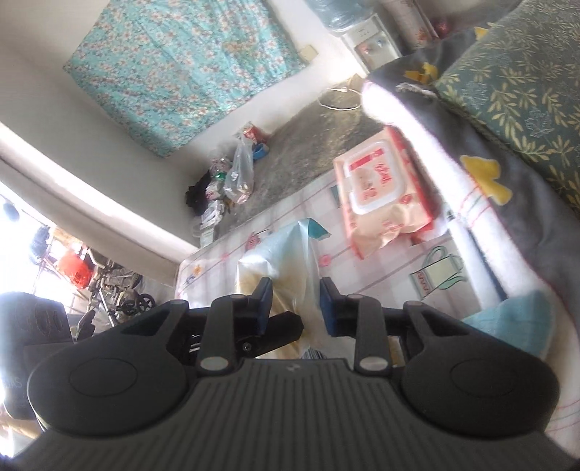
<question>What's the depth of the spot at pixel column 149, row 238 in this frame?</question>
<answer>1.62 metres</answer>
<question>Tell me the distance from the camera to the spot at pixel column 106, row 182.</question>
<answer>1.34 metres</answer>
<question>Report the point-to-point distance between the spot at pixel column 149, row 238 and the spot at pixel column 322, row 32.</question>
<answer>1.69 metres</answer>
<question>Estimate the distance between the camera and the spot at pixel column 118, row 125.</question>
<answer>1.56 metres</answer>
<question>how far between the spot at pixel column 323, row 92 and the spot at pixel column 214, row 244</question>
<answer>1.36 metres</answer>
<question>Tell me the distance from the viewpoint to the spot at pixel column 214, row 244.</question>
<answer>0.68 metres</answer>
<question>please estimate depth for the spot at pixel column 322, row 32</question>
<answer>1.31 metres</answer>
